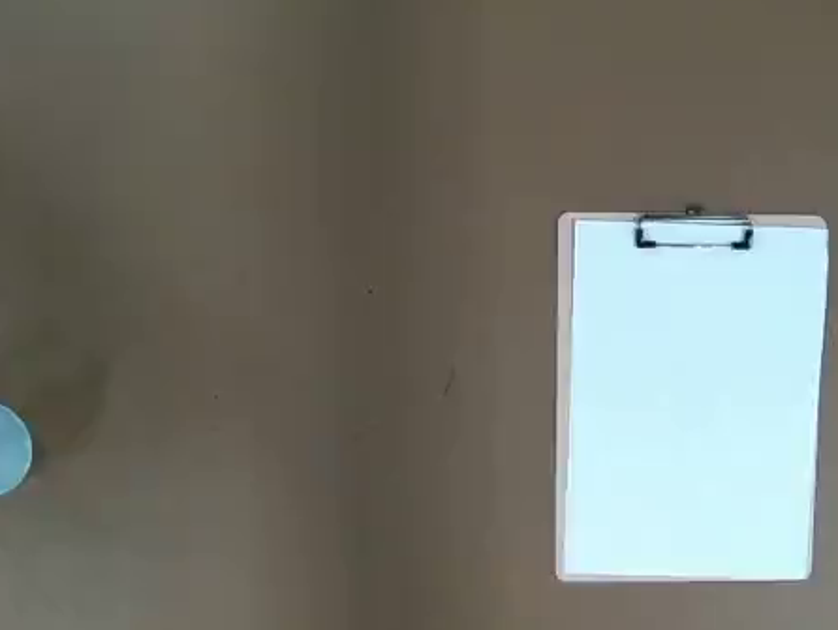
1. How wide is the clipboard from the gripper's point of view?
I'd say 8.6 in.
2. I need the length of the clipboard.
Estimated 12.3 in.
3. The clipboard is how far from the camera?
The camera is 23.8 in from the clipboard.
